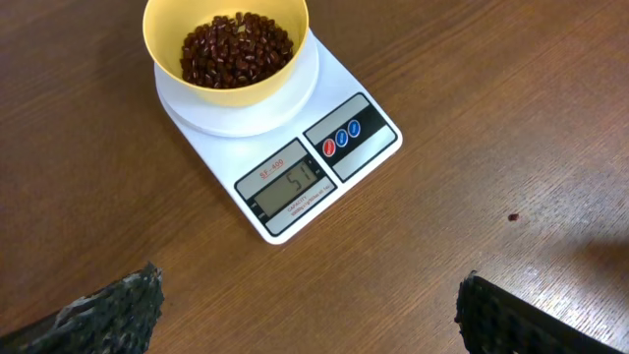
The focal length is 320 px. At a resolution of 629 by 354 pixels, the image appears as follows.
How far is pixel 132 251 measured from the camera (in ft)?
0.865

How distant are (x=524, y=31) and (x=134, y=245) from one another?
446mm

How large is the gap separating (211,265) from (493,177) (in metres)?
0.266

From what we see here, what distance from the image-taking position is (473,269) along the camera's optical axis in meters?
0.273

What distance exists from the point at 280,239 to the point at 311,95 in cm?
12.8

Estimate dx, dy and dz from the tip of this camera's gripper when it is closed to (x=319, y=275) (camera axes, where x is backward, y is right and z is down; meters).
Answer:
(-0.171, 0.005, 0.048)

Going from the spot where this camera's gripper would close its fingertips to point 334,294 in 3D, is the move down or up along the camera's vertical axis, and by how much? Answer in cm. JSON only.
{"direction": "down", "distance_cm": 6.2}

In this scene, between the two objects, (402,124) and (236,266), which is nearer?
(236,266)

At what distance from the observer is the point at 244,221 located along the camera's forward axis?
27.5 cm

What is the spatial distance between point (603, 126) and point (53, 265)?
524 mm

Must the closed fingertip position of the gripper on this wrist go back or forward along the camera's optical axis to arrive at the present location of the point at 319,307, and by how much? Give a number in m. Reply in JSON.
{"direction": "forward", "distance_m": 0.164}

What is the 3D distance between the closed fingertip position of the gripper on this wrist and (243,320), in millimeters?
186

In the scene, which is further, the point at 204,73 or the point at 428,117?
the point at 428,117

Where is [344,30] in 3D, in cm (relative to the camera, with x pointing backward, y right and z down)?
(-33.6, 3.1, -15.5)

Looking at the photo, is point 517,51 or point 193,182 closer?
point 193,182

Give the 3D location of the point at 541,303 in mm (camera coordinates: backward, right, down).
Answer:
(-269, 193, 107)

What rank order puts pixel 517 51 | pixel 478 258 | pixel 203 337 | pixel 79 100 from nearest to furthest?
1. pixel 203 337
2. pixel 478 258
3. pixel 79 100
4. pixel 517 51

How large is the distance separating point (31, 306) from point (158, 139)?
0.537 feet

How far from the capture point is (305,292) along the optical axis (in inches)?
10.31

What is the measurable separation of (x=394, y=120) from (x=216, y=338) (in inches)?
9.68

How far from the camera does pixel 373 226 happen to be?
28.0 centimetres

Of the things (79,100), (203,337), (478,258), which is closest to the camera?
(203,337)

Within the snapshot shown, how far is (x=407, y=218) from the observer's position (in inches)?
11.14

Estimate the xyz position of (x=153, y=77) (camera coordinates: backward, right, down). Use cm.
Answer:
(-31.1, -15.8, -9.9)

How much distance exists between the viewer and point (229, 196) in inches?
11.06

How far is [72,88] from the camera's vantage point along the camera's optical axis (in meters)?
0.304

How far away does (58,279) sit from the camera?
25.5 cm
